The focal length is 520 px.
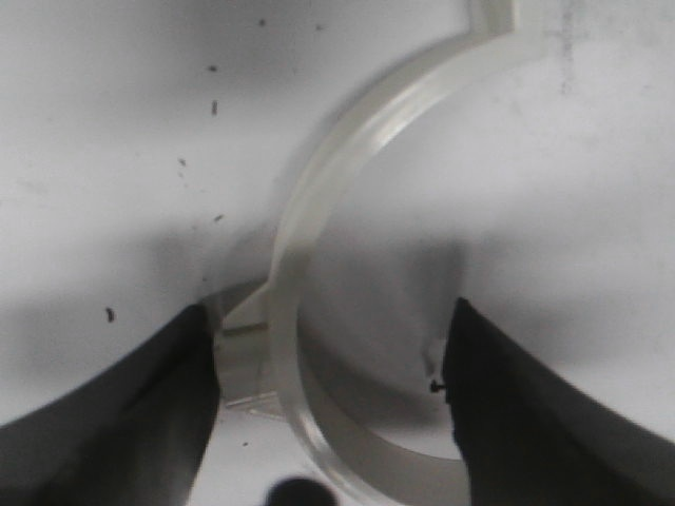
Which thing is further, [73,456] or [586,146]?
[586,146]

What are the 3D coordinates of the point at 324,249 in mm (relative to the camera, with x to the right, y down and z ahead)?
(-3, 5, 121)

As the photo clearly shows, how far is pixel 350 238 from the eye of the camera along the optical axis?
0.121m

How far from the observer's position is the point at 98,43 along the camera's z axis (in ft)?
0.334

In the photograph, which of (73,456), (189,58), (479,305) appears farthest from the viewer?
(479,305)

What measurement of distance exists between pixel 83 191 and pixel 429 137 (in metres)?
0.076

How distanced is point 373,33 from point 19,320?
101 millimetres

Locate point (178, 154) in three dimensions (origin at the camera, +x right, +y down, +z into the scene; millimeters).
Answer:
(-34, -16, 111)

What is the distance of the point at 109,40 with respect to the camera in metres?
0.102

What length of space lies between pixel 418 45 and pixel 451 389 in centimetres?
7.6

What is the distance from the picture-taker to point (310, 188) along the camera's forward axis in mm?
105

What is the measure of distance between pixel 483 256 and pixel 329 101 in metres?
0.053

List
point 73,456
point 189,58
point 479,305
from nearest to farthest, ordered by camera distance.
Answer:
1. point 73,456
2. point 189,58
3. point 479,305

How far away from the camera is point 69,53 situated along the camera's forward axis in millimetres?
102

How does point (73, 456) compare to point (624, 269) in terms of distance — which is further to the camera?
point (624, 269)

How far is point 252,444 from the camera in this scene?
5.34 inches

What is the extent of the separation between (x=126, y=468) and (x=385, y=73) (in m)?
0.086

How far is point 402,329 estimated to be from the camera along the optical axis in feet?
0.427

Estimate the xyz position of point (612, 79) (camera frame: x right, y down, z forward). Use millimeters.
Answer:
(61, -33, 116)

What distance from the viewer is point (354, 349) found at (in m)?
0.130

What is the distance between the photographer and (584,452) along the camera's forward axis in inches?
2.64

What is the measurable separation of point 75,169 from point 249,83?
0.041 meters
